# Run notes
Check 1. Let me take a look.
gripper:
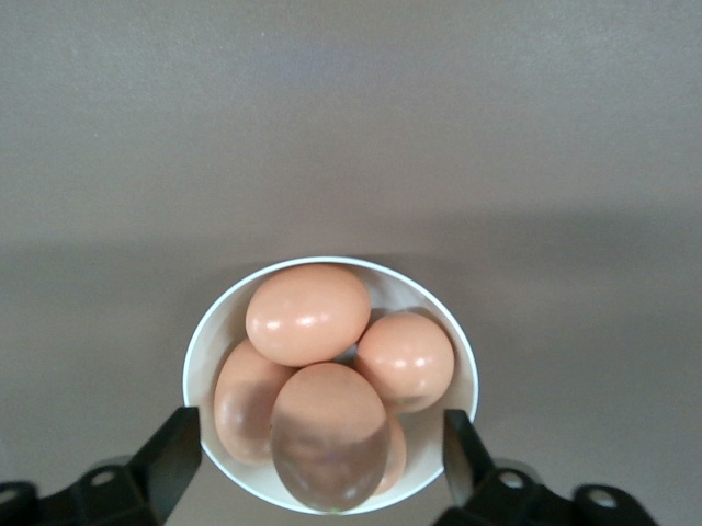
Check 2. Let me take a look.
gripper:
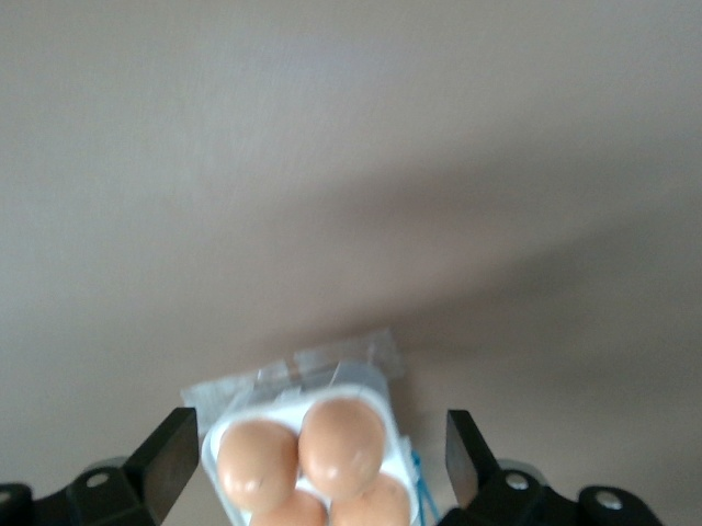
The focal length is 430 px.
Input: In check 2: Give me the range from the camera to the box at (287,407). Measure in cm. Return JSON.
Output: {"result_cm": 21.4}
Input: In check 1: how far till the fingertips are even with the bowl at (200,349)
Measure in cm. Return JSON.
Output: {"result_cm": 1.5}
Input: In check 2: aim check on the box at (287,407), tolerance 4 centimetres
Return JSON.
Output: {"result": true}
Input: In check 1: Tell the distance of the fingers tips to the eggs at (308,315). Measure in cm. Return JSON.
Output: {"result_cm": 4.1}
